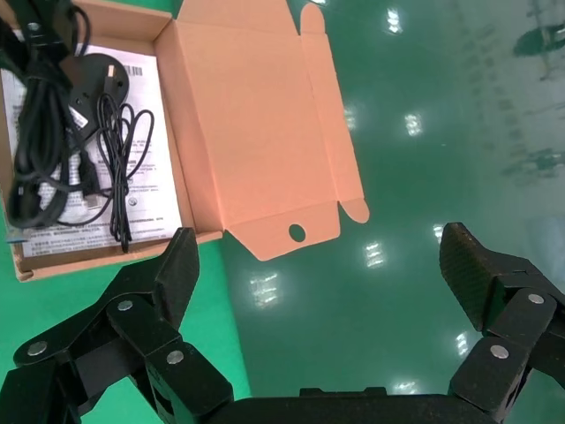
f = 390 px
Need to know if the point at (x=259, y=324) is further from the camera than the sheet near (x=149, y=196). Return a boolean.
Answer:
true
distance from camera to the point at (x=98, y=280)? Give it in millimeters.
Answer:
373 mm
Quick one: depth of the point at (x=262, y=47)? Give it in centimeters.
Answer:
46.0 cm
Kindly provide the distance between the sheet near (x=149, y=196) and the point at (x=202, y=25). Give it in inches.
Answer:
7.6 in
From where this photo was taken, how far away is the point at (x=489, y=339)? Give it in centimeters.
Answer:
8.2 cm
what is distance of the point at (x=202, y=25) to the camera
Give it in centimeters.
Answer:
41.8 cm
